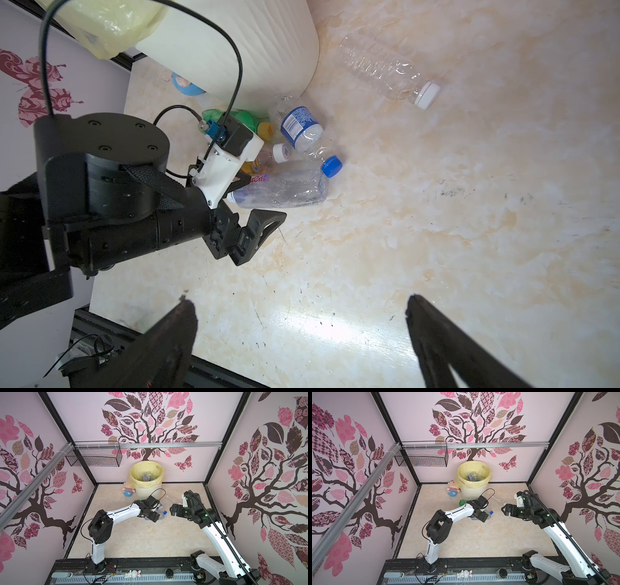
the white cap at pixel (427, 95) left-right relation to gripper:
right
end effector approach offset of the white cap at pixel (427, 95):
250 millimeters
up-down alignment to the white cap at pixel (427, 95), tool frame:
up 56 millimeters
